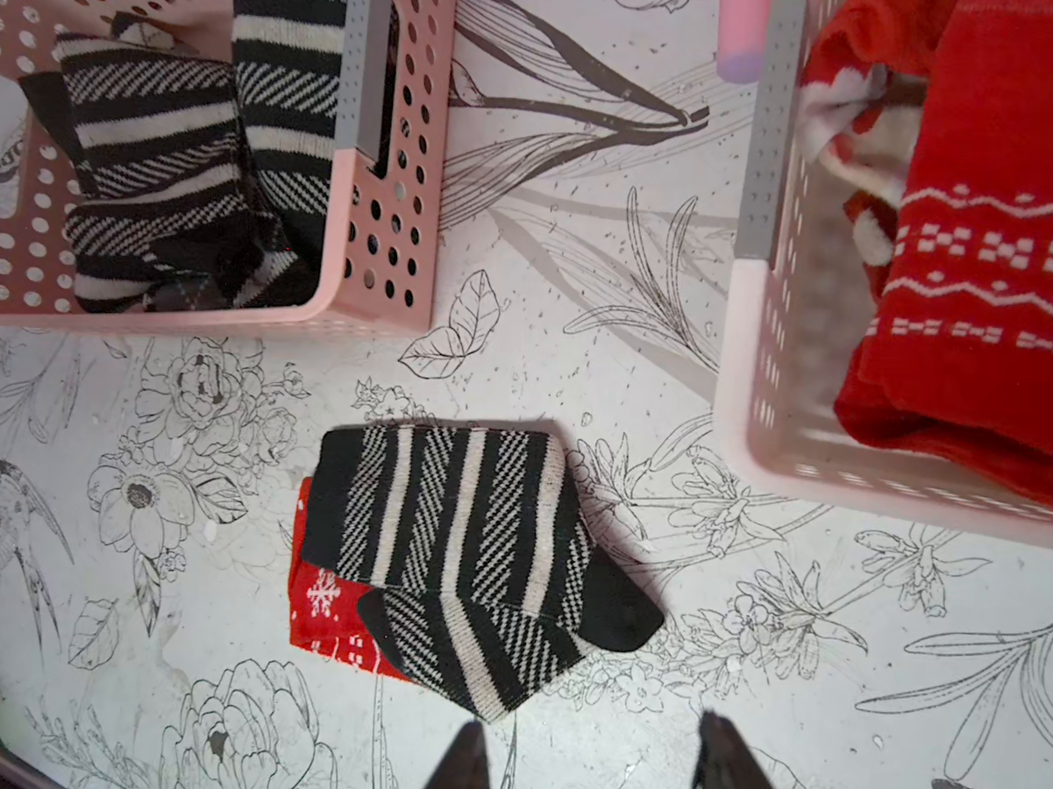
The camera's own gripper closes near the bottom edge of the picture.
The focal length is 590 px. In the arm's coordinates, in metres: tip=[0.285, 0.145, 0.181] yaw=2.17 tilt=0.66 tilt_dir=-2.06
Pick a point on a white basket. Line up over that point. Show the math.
White basket: pixel (793, 388)
Spot straight below the gripper: (729, 592)
Offset right in the image ≈ 0.029 m
Offset up in the image ≈ 0.081 m
Image right, in the arm's axes = (cos(yaw), sin(yaw)) = (cos(2.17), sin(2.17)) = (-0.564, 0.826)
Image up, in the arm's axes = (-sin(yaw), cos(yaw)) = (-0.826, -0.564)
Move = offset right × image right + offset up × image up = 0.029 × (-0.564, 0.826) + 0.081 × (-0.826, -0.564) = (-0.083, -0.022) m
Target = tip + move = (0.285, 0.145) + (-0.083, -0.022) = (0.202, 0.123) m
Distance to move = √((-0.083)² + (-0.022)²) = 0.086 m
Lined up before the move (within 0.02 m)? 0.086 ≥ 0.02, so no
